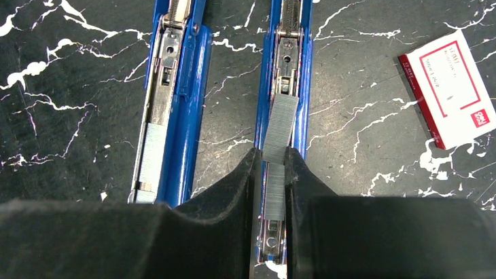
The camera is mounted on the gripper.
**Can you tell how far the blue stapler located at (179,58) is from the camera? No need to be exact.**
17 cm

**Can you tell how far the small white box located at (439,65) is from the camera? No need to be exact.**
19 cm

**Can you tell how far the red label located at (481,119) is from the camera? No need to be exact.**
19 cm

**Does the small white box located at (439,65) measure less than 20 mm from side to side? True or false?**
False

